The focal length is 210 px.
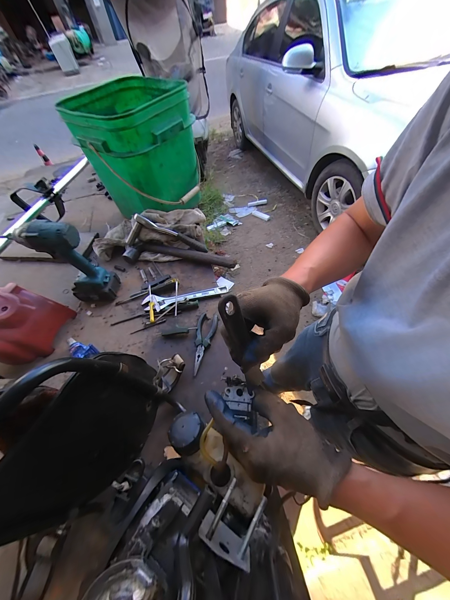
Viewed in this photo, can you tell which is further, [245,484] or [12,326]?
[12,326]

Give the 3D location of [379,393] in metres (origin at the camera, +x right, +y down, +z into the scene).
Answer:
(0.201, 0.121, 0.278)

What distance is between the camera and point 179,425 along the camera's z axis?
0.890ft

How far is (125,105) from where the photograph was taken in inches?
31.25

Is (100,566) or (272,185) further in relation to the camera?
(272,185)

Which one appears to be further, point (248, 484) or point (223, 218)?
point (223, 218)

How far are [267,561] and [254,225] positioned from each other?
214.0 centimetres

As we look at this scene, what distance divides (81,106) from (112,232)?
0.38 m

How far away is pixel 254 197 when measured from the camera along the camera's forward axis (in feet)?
7.75

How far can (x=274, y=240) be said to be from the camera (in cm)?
191.5

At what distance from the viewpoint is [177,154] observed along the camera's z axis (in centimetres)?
67.4

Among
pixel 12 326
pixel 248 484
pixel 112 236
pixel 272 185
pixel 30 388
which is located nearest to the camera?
pixel 30 388

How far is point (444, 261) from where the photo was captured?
0.673 ft

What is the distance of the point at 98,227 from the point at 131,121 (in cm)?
46.7

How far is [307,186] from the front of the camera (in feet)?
5.72

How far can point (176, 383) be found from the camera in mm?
492

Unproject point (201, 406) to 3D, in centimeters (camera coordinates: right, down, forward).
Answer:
(-5.0, 23.0, 46.5)

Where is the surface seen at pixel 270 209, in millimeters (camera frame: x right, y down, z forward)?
(464, -932, 2206)

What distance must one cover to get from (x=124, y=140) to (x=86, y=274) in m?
0.36

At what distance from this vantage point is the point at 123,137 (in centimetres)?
54.8

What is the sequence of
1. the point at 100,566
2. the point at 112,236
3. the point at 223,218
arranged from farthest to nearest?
the point at 223,218
the point at 112,236
the point at 100,566

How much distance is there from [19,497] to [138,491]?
134 millimetres

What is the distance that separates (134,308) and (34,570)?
1.611 ft
